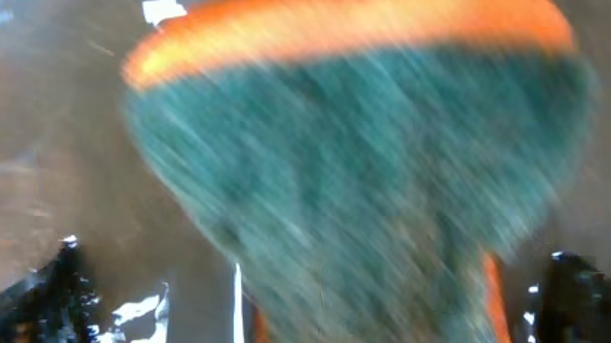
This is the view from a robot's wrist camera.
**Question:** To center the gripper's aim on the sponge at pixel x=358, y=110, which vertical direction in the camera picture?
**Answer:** up

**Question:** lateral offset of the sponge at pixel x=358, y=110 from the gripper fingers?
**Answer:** right by 0.007m

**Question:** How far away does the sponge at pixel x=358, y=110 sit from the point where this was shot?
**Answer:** 0.070m

